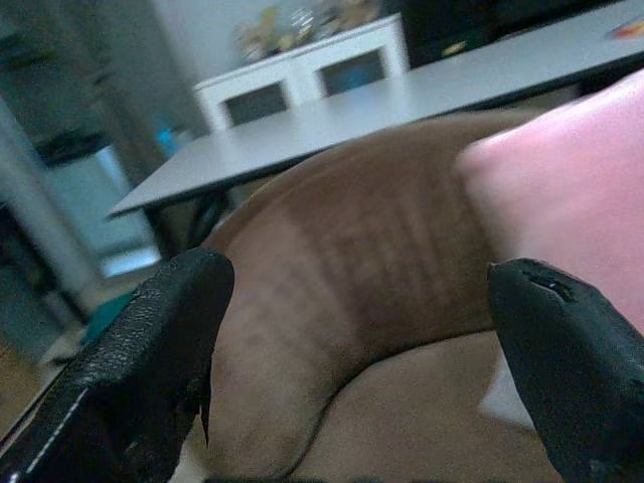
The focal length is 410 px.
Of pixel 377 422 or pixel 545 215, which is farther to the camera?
pixel 377 422

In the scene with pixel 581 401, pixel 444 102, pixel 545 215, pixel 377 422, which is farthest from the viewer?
pixel 444 102

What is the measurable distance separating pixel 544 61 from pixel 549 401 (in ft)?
3.628

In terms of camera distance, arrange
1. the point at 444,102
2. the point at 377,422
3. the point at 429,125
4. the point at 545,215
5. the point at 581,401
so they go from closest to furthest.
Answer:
the point at 581,401 → the point at 545,215 → the point at 377,422 → the point at 429,125 → the point at 444,102

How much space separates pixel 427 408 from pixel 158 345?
25.46 inches

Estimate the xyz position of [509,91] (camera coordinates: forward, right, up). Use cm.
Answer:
(83.7, 37.0, 30.9)

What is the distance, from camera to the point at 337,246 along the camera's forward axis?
715 millimetres

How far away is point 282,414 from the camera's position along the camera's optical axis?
1.975 feet

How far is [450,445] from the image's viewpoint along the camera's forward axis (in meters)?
0.567

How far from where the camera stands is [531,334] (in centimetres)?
8.2

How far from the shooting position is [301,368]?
655 mm

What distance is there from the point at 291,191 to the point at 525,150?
18.09 inches

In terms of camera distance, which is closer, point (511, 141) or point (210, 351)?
point (210, 351)

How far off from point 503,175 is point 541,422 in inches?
11.94

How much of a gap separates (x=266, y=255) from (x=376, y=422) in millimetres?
319

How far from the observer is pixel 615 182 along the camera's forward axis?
0.994 ft

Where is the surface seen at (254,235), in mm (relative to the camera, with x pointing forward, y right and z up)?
(688, -125, 10)

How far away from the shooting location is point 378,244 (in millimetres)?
722

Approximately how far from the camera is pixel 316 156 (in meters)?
0.797

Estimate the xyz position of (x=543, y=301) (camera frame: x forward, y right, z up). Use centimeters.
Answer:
(7.8, 4.1, -1.1)

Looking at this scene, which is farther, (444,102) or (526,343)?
(444,102)

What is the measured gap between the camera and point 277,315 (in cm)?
64.5

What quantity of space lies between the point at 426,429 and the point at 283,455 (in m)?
0.212
